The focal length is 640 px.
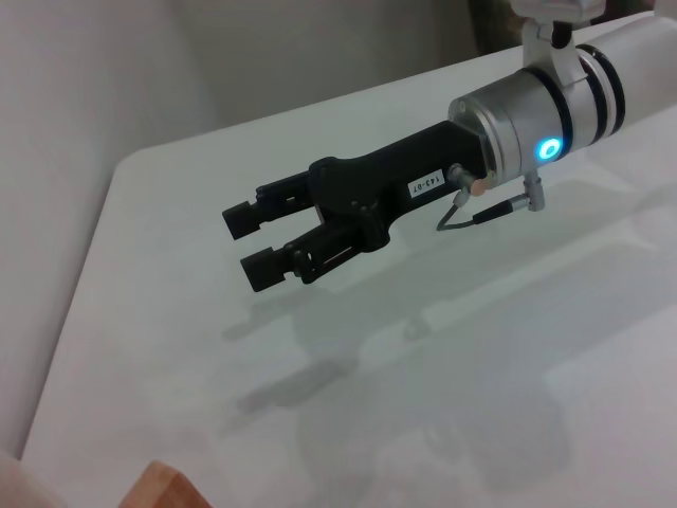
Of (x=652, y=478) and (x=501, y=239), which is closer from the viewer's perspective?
(x=652, y=478)

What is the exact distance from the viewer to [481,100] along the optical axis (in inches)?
13.13

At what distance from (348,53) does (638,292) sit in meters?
0.650

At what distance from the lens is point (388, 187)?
333 mm

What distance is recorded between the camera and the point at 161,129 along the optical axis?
2.556 feet

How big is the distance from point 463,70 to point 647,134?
17.6cm

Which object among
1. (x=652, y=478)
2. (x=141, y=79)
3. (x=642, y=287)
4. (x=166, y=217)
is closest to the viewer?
(x=652, y=478)

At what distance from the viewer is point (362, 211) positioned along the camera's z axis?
1.063 feet

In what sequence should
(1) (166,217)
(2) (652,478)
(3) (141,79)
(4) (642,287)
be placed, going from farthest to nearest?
1. (3) (141,79)
2. (1) (166,217)
3. (4) (642,287)
4. (2) (652,478)

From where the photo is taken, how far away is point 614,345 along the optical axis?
1.160 feet

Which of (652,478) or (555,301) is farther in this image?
(555,301)

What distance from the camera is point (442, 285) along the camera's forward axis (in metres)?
0.413

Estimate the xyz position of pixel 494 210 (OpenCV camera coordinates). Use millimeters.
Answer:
(92, -26, 363)

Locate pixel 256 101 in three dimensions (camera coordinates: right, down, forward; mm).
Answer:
(-107, -225, 934)

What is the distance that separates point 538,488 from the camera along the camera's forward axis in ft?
1.020

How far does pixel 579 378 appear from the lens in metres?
0.345

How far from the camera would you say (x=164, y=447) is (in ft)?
1.249

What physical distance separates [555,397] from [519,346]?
0.120ft

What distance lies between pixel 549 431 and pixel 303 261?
0.497 feet

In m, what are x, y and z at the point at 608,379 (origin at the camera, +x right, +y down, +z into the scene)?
(0.146, 0.064, 0.341)

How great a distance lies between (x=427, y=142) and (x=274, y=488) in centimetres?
20.1

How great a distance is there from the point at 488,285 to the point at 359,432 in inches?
4.88
